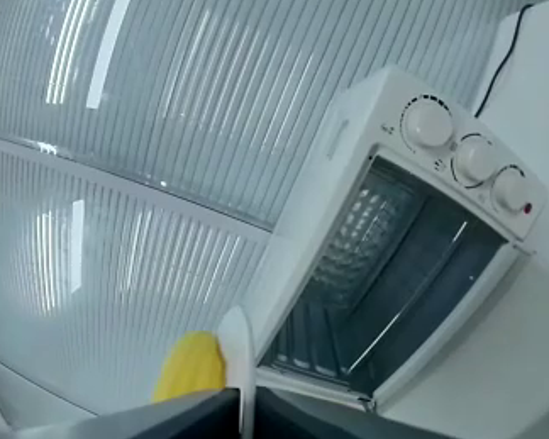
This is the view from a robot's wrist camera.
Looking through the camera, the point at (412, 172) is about 24.4 centimetres away.
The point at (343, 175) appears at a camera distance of 24.8 centimetres.
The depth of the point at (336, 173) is 26.5 centimetres.
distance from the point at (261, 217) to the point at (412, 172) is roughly 34.2 centimetres
